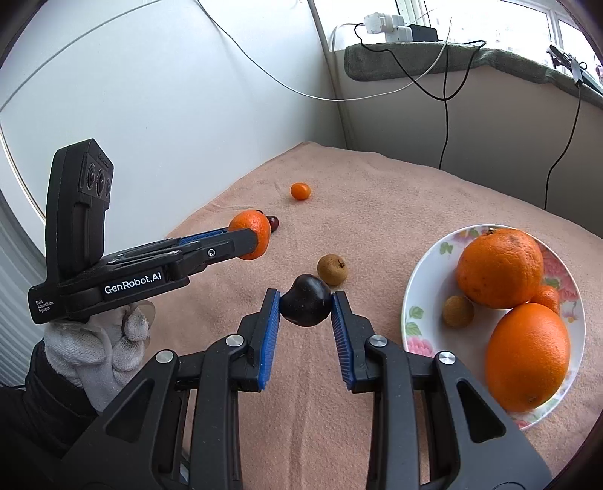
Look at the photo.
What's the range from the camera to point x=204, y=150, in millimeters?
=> About 340 mm from the camera.
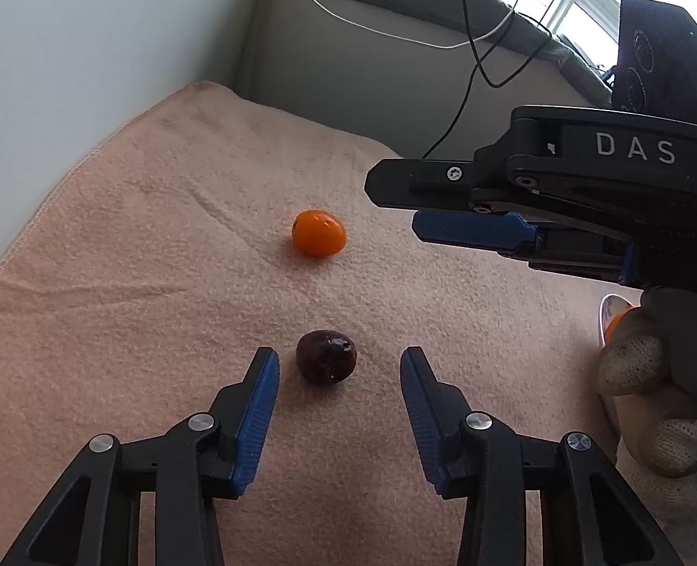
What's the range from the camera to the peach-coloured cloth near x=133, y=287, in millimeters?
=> About 127 mm from the camera.
